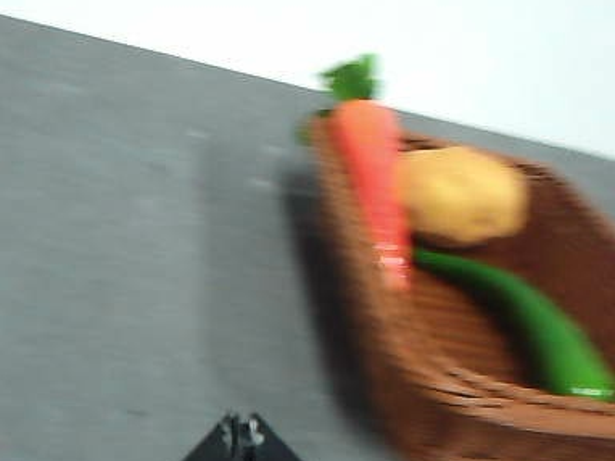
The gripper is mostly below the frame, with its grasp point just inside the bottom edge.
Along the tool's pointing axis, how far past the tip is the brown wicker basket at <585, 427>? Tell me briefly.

The brown wicker basket at <585, 427>: 4.5 inches.

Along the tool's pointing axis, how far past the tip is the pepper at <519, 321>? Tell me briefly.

The pepper at <519, 321>: 9.6 inches.

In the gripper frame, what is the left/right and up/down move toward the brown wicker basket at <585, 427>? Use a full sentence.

It's 4.9 inches to the right and 2.6 inches down in the gripper's frame.

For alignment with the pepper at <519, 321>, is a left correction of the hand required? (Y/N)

N

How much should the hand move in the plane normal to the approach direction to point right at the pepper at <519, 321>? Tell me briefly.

You'd move 5.8 inches to the right and 3.1 inches down.

